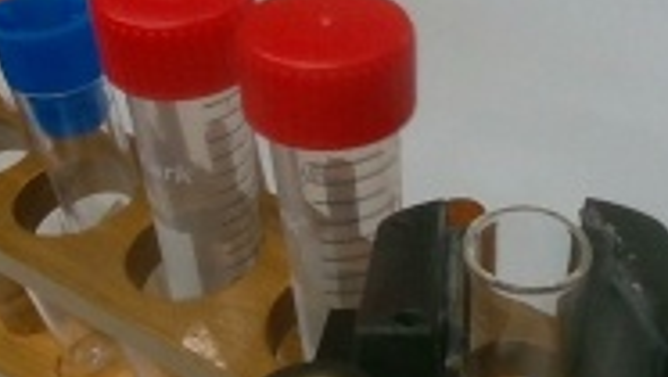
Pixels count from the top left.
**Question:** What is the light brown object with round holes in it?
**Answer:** A wooden tube rack

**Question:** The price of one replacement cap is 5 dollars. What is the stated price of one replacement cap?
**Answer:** 5 dollars

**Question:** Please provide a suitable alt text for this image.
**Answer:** Laboratory tubes with red and blue tops in a wooden rack beside a black gripper.

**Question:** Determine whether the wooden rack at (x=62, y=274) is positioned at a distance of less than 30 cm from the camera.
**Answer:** Yes.

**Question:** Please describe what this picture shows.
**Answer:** The picture shows capped plastic tubes standing in a wooden rack, with an open clear tube positioned between black gripper jaws in the foreground.

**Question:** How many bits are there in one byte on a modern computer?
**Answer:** Eight bits

